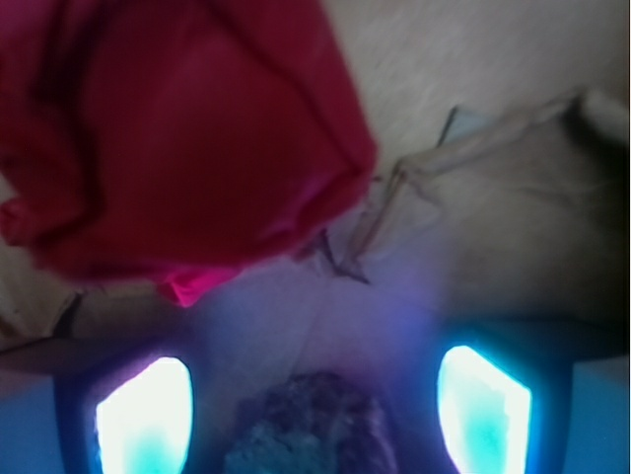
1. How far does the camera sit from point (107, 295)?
That's 0.075m.
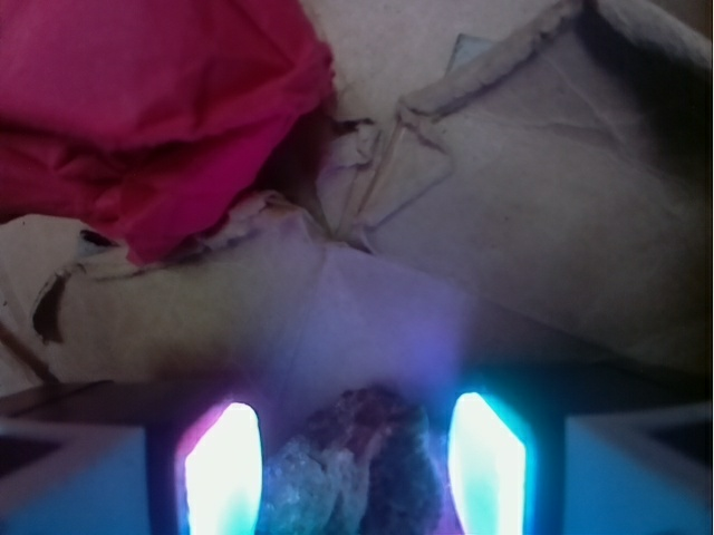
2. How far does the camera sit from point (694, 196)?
That's 0.052m.
